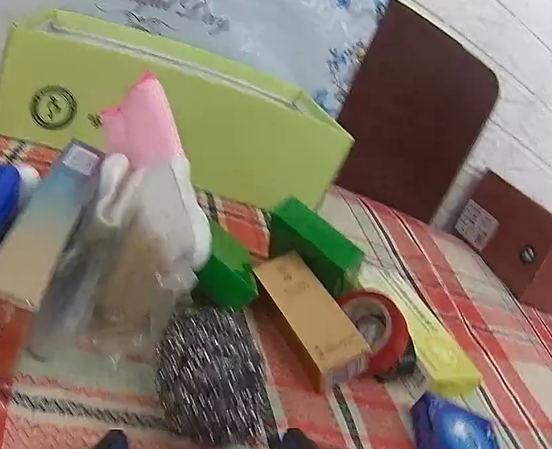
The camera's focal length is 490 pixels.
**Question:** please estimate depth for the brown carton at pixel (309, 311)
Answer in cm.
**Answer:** The camera is 25.8 cm from the brown carton at pixel (309, 311).

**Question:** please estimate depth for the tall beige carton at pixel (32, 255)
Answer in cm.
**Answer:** The camera is 15.9 cm from the tall beige carton at pixel (32, 255).

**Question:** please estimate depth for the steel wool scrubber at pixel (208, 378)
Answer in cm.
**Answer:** The camera is 16.8 cm from the steel wool scrubber at pixel (208, 378).

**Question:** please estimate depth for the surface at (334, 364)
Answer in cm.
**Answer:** The camera is 23.4 cm from the surface at (334, 364).

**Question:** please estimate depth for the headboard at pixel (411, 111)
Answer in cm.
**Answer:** The camera is 59.0 cm from the headboard at pixel (411, 111).

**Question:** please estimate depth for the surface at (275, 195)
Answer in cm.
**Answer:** The camera is 41.2 cm from the surface at (275, 195).

